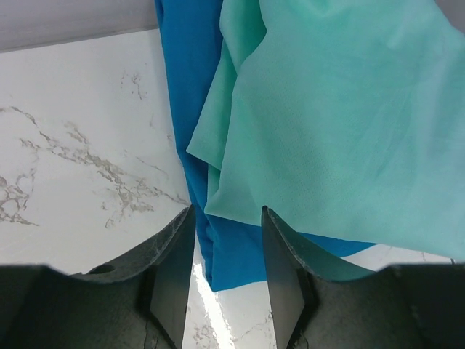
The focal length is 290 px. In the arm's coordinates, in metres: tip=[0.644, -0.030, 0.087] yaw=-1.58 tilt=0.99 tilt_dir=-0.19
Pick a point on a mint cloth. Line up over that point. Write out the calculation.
Mint cloth: pixel (341, 123)
Spot straight below the gripper: (221, 214)
Offset right in the image ≈ 0.074 m
Offset up in the image ≈ 0.055 m
Image right, in the arm's axes = (cos(yaw), sin(yaw)) = (cos(-1.58), sin(-1.58)) = (-0.009, -1.000)
Image up, in the arm's axes = (-sin(yaw), cos(yaw)) = (1.000, -0.009)
Move = offset right × image right + offset up × image up = 0.074 × (-0.009, -1.000) + 0.055 × (1.000, -0.009) = (0.054, -0.074) m
Target = tip + move = (0.644, -0.030) + (0.054, -0.074) = (0.698, -0.104) m
Distance to move = √(0.054² + (-0.074)²) = 0.092 m
Lined up before moving (within 0.02 m)? 0.092 ≥ 0.02, so no
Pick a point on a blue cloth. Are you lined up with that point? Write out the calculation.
Blue cloth: pixel (192, 73)
Spot straight below the gripper: (221, 214)
Offset right in the image ≈ -0.015 m
Offset up in the image ≈ 0.088 m
Image right, in the arm's axes = (cos(yaw), sin(yaw)) = (cos(-1.58), sin(-1.58)) = (-0.009, -1.000)
Image up, in the arm's axes = (-sin(yaw), cos(yaw)) = (1.000, -0.009)
Move = offset right × image right + offset up × image up = -0.015 × (-0.009, -1.000) + 0.088 × (1.000, -0.009) = (0.088, 0.014) m
Target = tip + move = (0.644, -0.030) + (0.088, 0.014) = (0.732, -0.016) m
Distance to move = √(0.088² + 0.014²) = 0.089 m
Lined up (within 0.02 m)? 0.089 ≥ 0.02, so no
